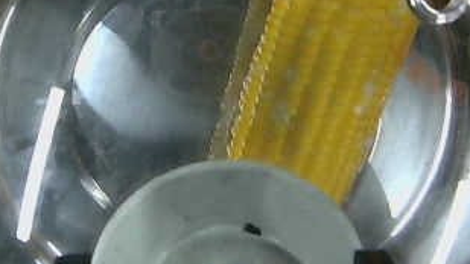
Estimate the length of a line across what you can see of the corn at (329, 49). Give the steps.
True size: about 4.8 cm
Opposite edges: (264, 24), (396, 76)
Apparent size = sqrt((396 - 264)^2 + (76 - 24)^2) = 142 px
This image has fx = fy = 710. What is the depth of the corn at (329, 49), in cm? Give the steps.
Depth = focal length * true size / apparent size = 710 * 4.8 / 142 = 24.0 cm
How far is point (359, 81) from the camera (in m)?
0.235
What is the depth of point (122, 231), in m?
0.173
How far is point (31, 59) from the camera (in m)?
0.263
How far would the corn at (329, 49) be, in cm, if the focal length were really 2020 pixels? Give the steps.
Depth = focal length * true size / apparent size = 2020 * 4.8 / 142 = 68.3 cm
